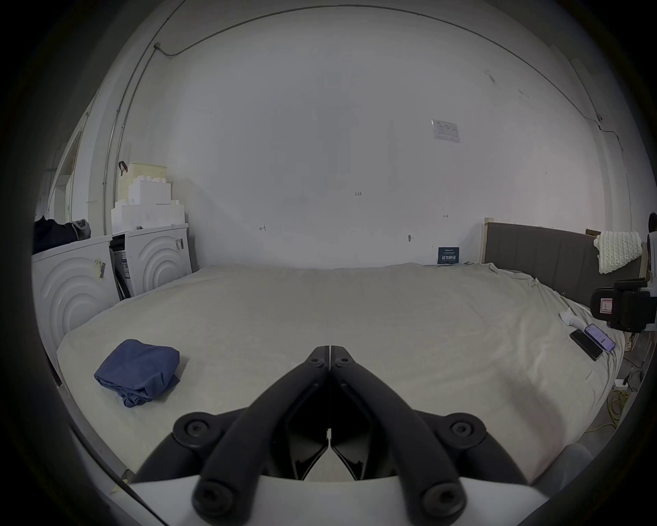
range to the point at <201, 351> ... 381 mm
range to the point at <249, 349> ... 412 mm
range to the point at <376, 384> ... 70 mm
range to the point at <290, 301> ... 685 mm
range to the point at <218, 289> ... 801 mm
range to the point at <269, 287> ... 839 mm
